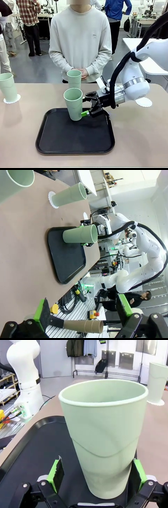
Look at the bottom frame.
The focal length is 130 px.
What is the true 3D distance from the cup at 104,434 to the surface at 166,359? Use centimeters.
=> Close to 428.5 cm.
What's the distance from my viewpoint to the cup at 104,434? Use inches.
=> Approximately 3.3 in.
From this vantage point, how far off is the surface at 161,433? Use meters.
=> Looks like 0.307 m.
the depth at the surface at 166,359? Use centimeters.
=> Maybe 294.7 cm.
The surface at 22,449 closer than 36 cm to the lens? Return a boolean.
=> true
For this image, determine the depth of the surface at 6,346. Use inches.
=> 99.3 in.
